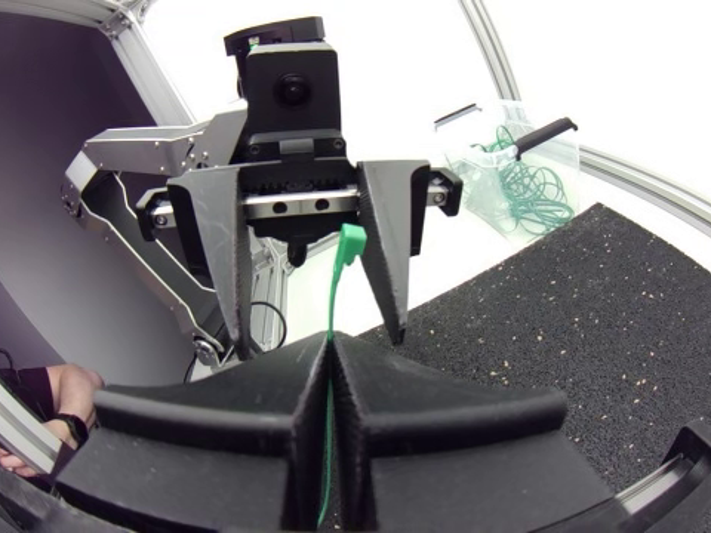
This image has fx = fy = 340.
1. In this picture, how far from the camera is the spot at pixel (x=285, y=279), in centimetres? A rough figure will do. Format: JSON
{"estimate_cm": 76}
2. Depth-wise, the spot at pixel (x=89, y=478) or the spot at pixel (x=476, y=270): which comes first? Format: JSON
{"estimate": "spot at pixel (x=89, y=478)"}
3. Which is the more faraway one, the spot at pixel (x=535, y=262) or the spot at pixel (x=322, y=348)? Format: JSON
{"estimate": "spot at pixel (x=535, y=262)"}
